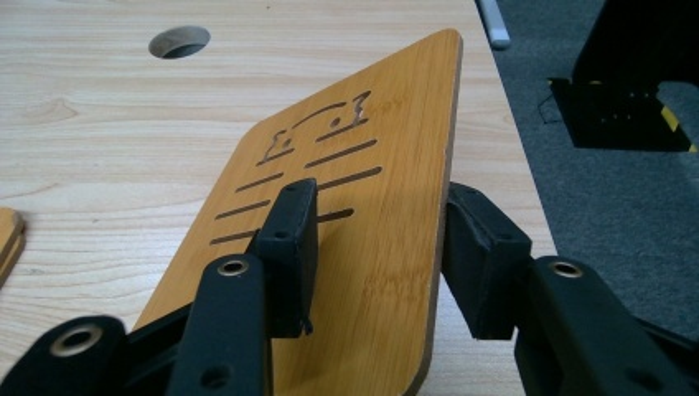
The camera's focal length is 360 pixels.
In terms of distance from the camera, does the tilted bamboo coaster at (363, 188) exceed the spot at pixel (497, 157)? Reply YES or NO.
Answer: NO
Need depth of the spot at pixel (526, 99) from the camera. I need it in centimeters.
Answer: 111.9 cm.
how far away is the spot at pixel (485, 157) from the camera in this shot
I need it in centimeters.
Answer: Roughly 20.9 cm.
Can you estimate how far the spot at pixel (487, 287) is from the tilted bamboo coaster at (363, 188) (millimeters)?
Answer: Somewhere around 49 mm.
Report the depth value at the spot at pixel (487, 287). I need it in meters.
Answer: Close to 0.073 m.
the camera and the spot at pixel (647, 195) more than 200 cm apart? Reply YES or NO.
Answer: NO
